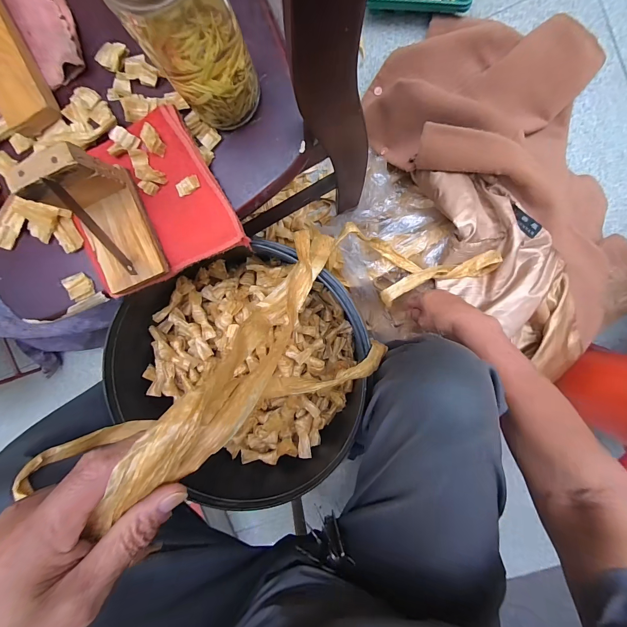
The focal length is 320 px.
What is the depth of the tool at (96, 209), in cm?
28.9
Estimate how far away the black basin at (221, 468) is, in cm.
43.6
